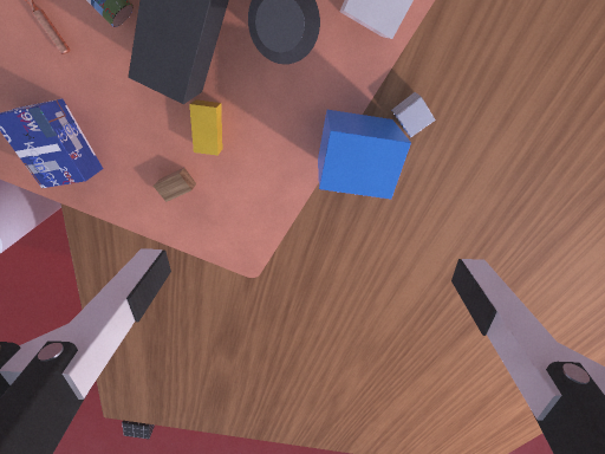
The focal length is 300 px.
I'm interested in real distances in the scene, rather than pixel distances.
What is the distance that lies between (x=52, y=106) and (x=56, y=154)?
1.84 inches

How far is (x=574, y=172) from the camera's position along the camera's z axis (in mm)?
353

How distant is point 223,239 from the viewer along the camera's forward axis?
0.420m

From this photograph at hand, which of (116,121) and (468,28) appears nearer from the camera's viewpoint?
(468,28)

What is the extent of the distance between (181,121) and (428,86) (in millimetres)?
261

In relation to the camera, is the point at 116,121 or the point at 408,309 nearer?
the point at 116,121

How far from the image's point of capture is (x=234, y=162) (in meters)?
0.356

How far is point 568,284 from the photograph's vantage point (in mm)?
453

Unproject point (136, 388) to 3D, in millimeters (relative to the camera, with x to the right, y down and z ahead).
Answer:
(-358, 347, 654)

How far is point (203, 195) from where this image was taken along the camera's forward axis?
0.382 m

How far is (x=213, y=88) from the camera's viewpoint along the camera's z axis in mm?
311

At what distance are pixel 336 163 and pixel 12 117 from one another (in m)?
0.319

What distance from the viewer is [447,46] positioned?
0.939ft

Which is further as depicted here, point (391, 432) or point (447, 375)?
point (391, 432)

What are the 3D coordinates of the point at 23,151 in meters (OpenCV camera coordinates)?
(-0.291, -0.078, 0.317)

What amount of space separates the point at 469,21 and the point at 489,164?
15.2 cm

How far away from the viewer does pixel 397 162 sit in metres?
0.273
